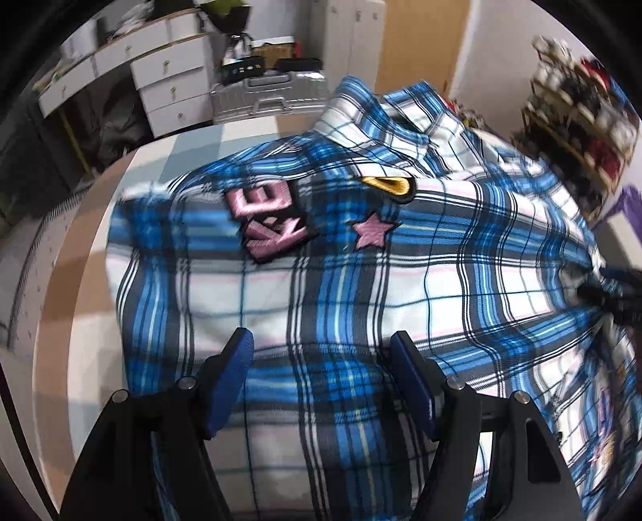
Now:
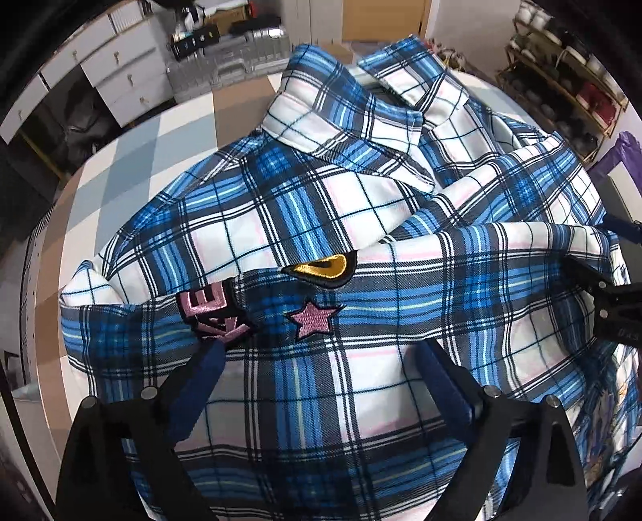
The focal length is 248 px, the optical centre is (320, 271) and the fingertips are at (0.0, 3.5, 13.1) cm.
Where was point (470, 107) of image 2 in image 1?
[465, 135]
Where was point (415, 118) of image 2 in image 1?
[423, 139]
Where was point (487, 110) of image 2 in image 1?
[479, 139]
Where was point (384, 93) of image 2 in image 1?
[401, 120]
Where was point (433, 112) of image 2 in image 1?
[437, 136]
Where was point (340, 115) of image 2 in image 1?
[370, 129]
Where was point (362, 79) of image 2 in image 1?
[386, 109]
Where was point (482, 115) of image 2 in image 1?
[474, 142]
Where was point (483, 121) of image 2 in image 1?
[475, 145]
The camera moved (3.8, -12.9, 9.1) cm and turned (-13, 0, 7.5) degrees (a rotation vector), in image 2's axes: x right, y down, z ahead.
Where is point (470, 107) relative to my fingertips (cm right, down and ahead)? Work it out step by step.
Same point in image 1: (465, 135)
Lens distortion: too large to triangulate
Depth by eye ≈ 14.6 cm
Right of the camera ≈ 12.8 cm
Down from the camera ≈ -14.0 cm
From the fingertips = (right, down, depth) - fingertips = (12.8, -14.0, 14.6) - (0.0, 3.5, 13.1) = (12.8, -17.5, 1.5) cm
Between the fingers? no
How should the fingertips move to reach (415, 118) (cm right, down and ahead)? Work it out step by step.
Same point in image 1: (423, 139)
Lens distortion: too large to triangulate
Depth by eye ≈ 14.1 cm
Right of the camera ≈ 6.7 cm
Down from the camera ≈ -10.9 cm
From the fingertips = (right, down, depth) - fingertips = (6.7, -10.9, 14.1) - (0.0, 3.5, 13.1) = (6.7, -14.4, 1.0) cm
Between the fingers? no
